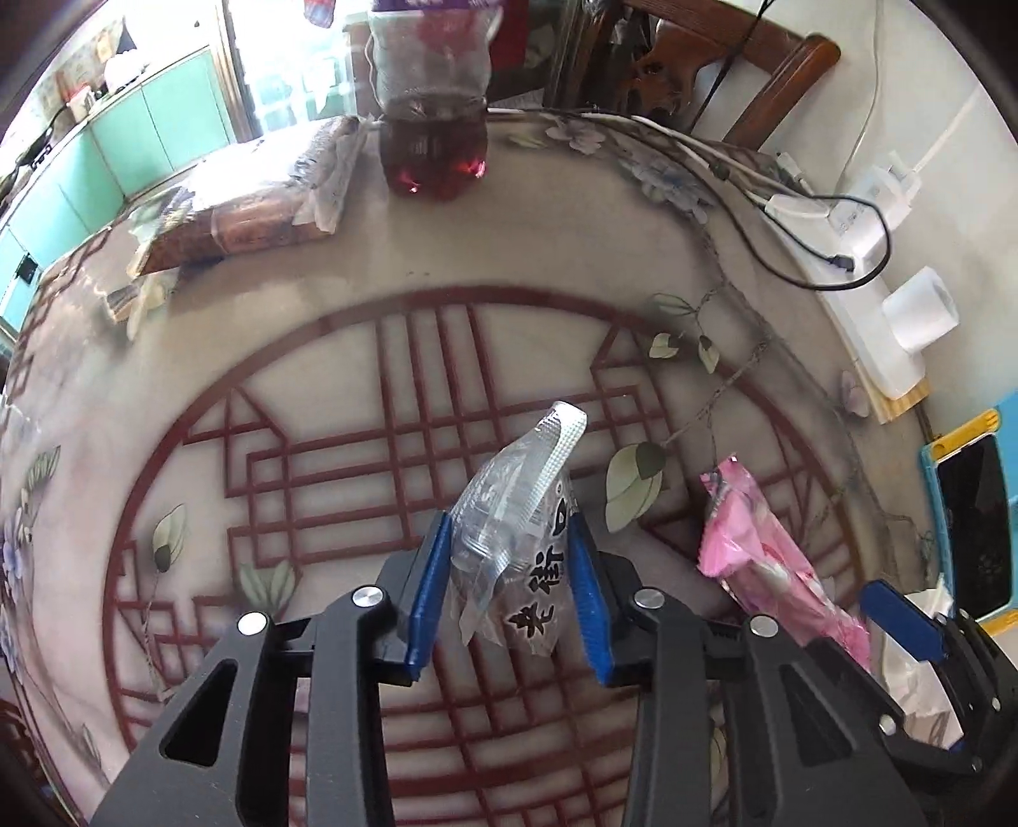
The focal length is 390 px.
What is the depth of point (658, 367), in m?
0.177
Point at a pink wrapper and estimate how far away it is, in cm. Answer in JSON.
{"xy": [747, 549], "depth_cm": 10.4}
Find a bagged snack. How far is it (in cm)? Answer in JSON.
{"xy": [510, 518], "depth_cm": 10.7}
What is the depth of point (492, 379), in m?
0.164
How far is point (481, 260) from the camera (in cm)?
18.8
